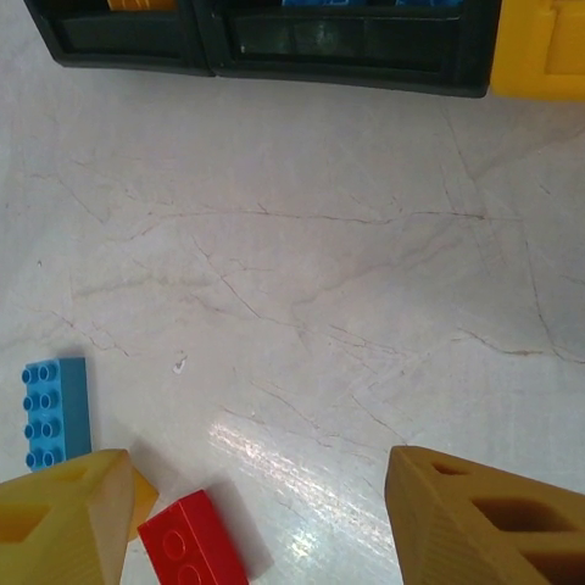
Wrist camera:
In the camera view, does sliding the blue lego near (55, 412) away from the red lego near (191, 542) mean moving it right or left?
Left
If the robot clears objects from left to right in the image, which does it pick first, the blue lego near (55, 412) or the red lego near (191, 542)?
The blue lego
